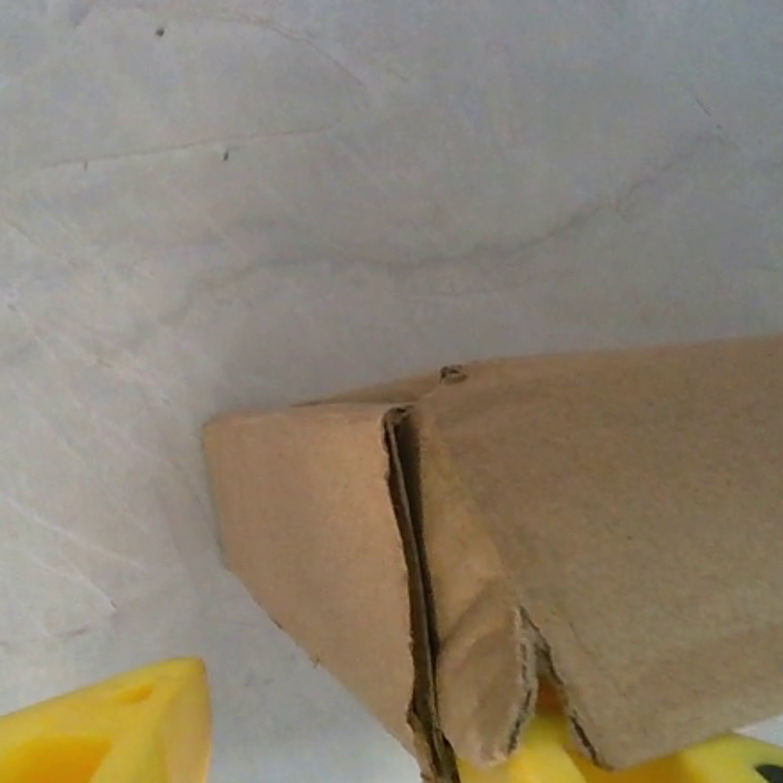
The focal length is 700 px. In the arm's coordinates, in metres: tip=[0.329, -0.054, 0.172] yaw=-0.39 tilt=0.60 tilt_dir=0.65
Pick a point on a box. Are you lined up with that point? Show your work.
Box: pixel (446, 490)
Where the gripper would land if lowered vertically: (186, 559)
Offset right in the picture ≈ 0.007 m
Offset up in the picture ≈ 0.028 m
Picture right, in the arm's axes = (cos(yaw), sin(yaw)) = (cos(-0.39), sin(-0.39)) = (0.925, -0.380)
Picture up, in the arm's axes = (-sin(yaw), cos(yaw)) = (0.380, 0.925)
Move = offset right × picture right + offset up × picture up = 0.007 × (0.925, -0.380) + 0.028 × (0.380, 0.925) = (0.017, 0.023) m
Target = tip + move = (0.329, -0.054) + (0.017, 0.023) = (0.346, -0.031) m
Length of the move = √(0.017² + 0.023²) = 0.029 m
Lined up (within 0.02 m)? 0.029 ≥ 0.02, so no
